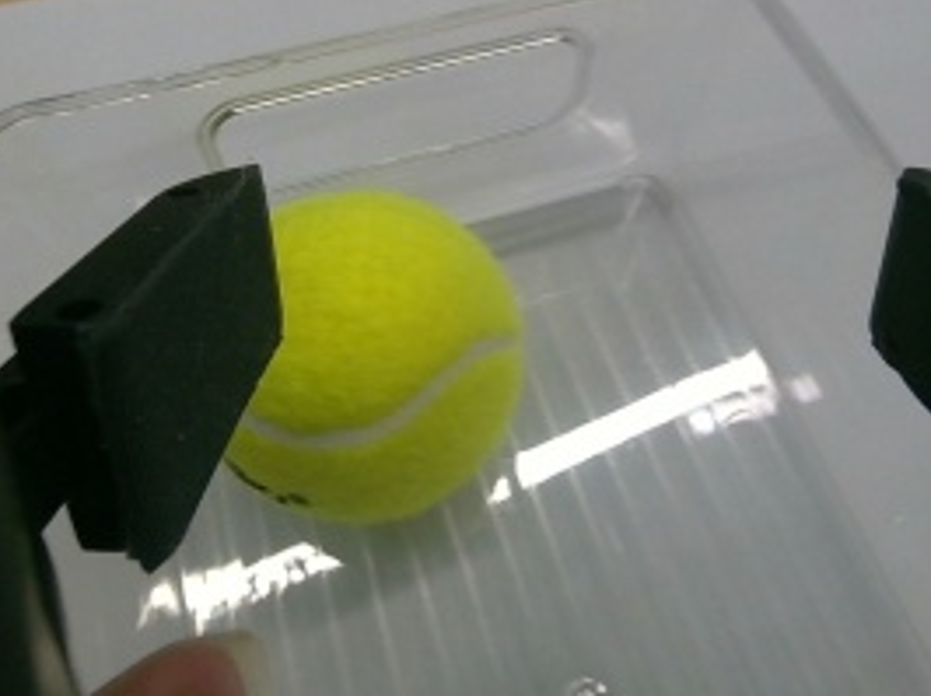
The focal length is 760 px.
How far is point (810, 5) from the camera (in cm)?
27.1
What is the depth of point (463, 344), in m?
0.133
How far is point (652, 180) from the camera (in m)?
0.225
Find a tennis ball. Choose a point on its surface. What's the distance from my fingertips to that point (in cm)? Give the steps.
Where the fingertips would meet: at (562, 243), depth ~ 10.8 cm
Tennis ball: at (383, 407), depth ~ 12.6 cm
Forward = object depth - fingertip depth = 12.6 - 10.8 = 1.8 cm
Right of the fingertips ~ -2.9 cm
Down from the fingertips ~ 2.6 cm
Total distance = sqrt(forward**2 + right**2 + down**2) = sqrt(1.8**2 + (-2.9)**2 + 2.6**2) = 4.3 cm
